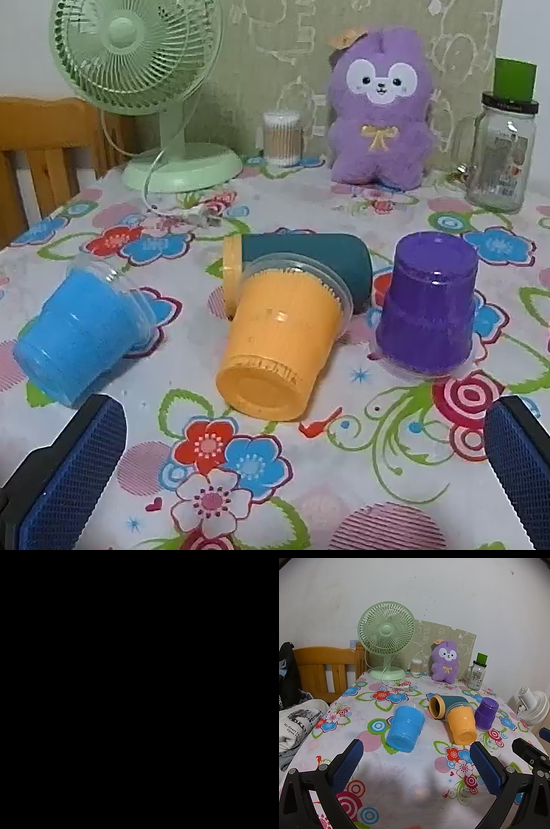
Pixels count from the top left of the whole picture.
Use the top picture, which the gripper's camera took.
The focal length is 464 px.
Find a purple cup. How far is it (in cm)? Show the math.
Pixel: (428, 307)
Endpoints: (415, 373), (449, 235)
Size in the image = sqrt((449 - 415)^2 + (373 - 235)^2) = 142 px
True size ≈ 9.1 cm
Distance from the camera = focal length * true size / size in the image = 464 * 9.1 / 142 = 29.7 cm
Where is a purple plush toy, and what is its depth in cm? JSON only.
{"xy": [379, 107], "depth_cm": 54.8}
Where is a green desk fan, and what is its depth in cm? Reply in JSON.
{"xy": [139, 59], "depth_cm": 45.3}
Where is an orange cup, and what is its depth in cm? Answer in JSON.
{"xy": [285, 344], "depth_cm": 24.6}
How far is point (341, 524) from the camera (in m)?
0.20
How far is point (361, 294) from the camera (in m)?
0.34
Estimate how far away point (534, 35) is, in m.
0.54
